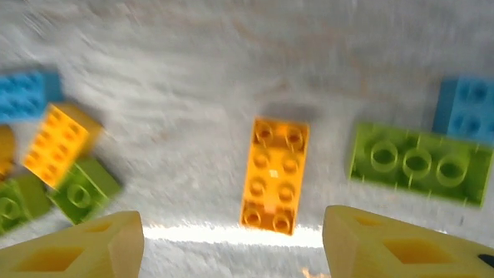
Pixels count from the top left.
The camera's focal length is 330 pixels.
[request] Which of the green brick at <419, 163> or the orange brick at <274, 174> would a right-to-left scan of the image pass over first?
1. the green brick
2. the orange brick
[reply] 1
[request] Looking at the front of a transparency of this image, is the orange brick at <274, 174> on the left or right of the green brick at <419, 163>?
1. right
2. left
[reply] 2
